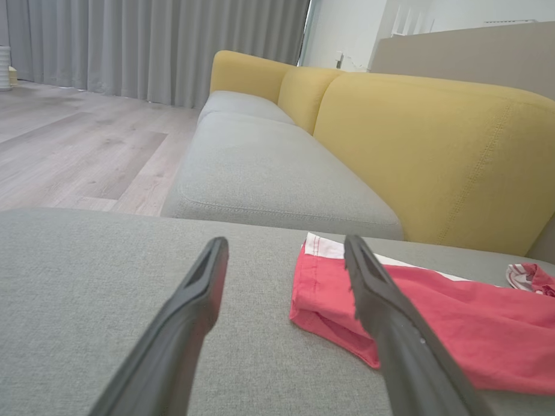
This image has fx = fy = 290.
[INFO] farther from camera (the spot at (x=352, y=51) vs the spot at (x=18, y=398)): spot at (x=352, y=51)
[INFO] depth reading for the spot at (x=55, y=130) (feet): 6
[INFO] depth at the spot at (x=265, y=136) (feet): 4
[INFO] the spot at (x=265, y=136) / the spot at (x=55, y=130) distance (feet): 5
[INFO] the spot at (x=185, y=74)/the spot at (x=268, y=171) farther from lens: spot at (x=185, y=74)
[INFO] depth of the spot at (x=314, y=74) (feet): 6
